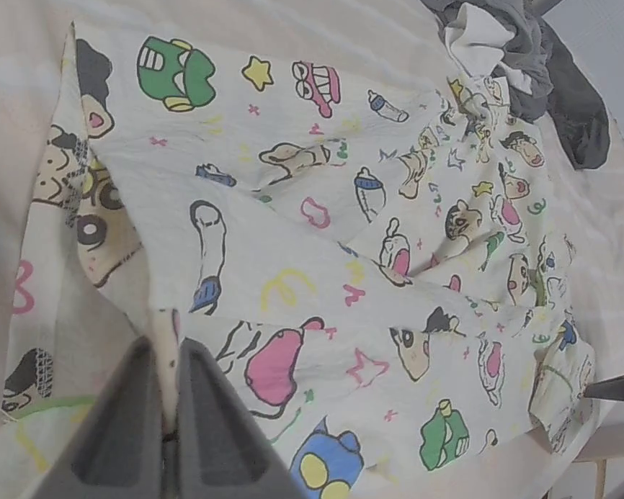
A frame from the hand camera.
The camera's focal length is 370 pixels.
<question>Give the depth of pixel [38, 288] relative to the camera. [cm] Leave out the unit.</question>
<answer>11.0</answer>
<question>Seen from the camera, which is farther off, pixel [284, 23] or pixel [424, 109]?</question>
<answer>pixel [424, 109]</answer>
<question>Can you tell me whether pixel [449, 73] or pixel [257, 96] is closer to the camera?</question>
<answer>pixel [257, 96]</answer>
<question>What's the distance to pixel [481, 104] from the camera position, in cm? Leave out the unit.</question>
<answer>40.6</answer>
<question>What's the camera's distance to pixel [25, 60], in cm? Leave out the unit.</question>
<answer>12.4</answer>
